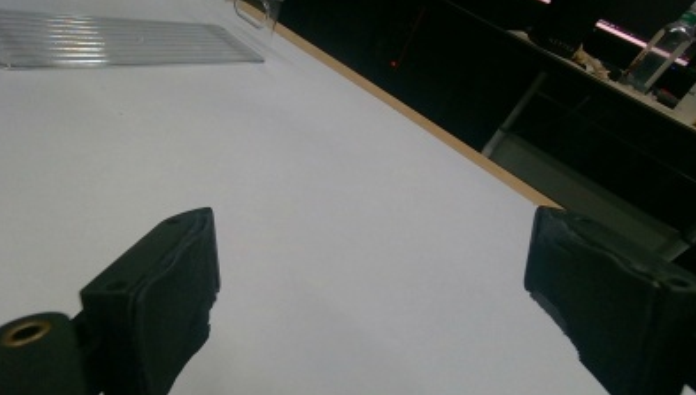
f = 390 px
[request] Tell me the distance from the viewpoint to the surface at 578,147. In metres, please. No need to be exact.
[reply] 1.56 metres
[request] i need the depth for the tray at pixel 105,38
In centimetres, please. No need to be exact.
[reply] 34 centimetres
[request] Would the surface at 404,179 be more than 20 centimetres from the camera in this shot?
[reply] Yes
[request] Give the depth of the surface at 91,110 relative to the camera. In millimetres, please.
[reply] 259 millimetres
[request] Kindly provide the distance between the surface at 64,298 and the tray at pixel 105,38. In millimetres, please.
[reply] 279 millimetres
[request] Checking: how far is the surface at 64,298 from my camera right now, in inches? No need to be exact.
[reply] 6 inches
